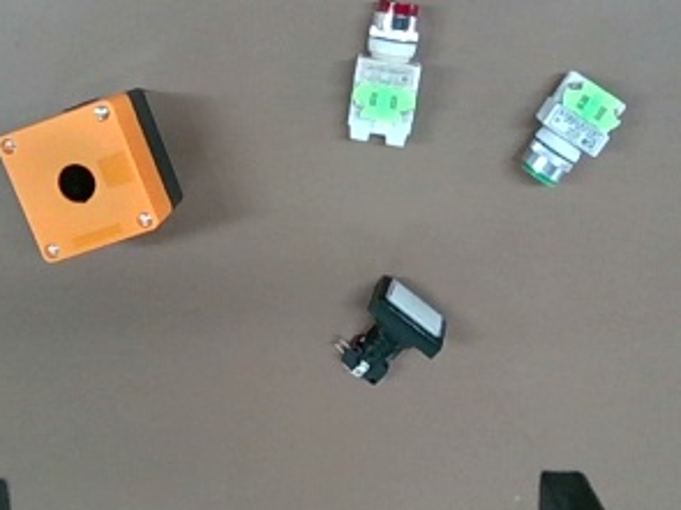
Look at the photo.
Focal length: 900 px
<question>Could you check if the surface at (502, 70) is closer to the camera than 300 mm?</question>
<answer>No</answer>
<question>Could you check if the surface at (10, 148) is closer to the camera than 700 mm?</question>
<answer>Yes</answer>
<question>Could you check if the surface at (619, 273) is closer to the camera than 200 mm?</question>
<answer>No</answer>
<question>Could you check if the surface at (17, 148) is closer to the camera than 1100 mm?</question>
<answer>Yes</answer>
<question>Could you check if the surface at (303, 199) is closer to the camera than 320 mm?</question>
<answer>No</answer>
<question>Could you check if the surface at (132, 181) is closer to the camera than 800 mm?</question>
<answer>Yes</answer>
